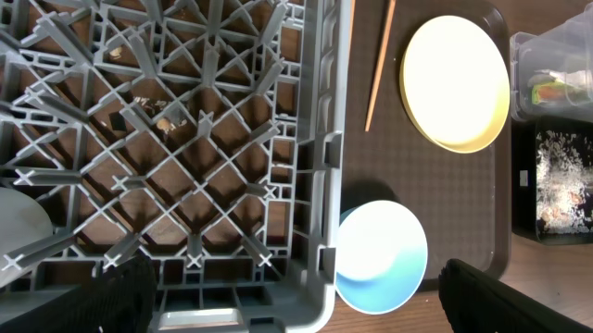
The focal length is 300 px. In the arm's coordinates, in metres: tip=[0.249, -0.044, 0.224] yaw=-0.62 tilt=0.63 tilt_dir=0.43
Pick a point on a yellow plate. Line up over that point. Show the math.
Yellow plate: pixel (454, 77)
Where the gripper would land: (223, 215)
Error right in the picture ≈ 0.308 m
Error up in the picture ≈ 0.186 m
Picture right, in the arm's axes = (cos(yaw), sin(yaw)) = (cos(-0.62), sin(-0.62)) = (0.814, -0.581)
Picture up, in the arm's axes = (-sin(yaw), cos(yaw)) = (0.581, 0.814)
Move = error right · picture right + error up · picture up = 0.308 · (0.814, -0.581) + 0.186 · (0.581, 0.814) = (0.359, -0.028) m
New position = tip + move = (0.249, -0.044) + (0.359, -0.028) = (0.608, -0.072) m
Distance to move = √(0.359² + (-0.028)²) = 0.360 m
Lined up before the move (within 0.02 m)? 0.360 ≥ 0.02, so no
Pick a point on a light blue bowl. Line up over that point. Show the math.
Light blue bowl: pixel (375, 295)
Where the gripper would land: (223, 215)
Error right in the picture ≈ 0.167 m
Error up in the picture ≈ -0.090 m
Picture right, in the arm's axes = (cos(yaw), sin(yaw)) = (cos(-0.62), sin(-0.62)) = (0.814, -0.581)
Picture up, in the arm's axes = (-sin(yaw), cos(yaw)) = (0.581, 0.814)
Move = error right · picture right + error up · picture up = 0.167 · (0.814, -0.581) + (-0.090) · (0.581, 0.814) = (0.084, -0.170) m
New position = tip + move = (0.249, -0.044) + (0.084, -0.170) = (0.333, -0.214) m
Distance to move = √(0.084² + (-0.170)²) = 0.190 m
Lined up before the move (within 0.02 m)? 0.190 ≥ 0.02, so no
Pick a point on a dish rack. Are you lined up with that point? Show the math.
Dish rack: pixel (171, 117)
Where the gripper would land: (223, 215)
Error right in the picture ≈ -0.052 m
Error up in the picture ≈ 0.097 m
Picture right, in the arm's axes = (cos(yaw), sin(yaw)) = (cos(-0.62), sin(-0.62)) = (0.814, -0.581)
Picture up, in the arm's axes = (-sin(yaw), cos(yaw)) = (0.581, 0.814)
Move = error right · picture right + error up · picture up = -0.052 · (0.814, -0.581) + 0.097 · (0.581, 0.814) = (0.014, 0.109) m
New position = tip + move = (0.249, -0.044) + (0.014, 0.109) = (0.263, 0.065) m
Distance to move = √(0.014² + 0.109²) = 0.110 m
Lined up (within 0.02 m)? 0.110 ≥ 0.02, so no
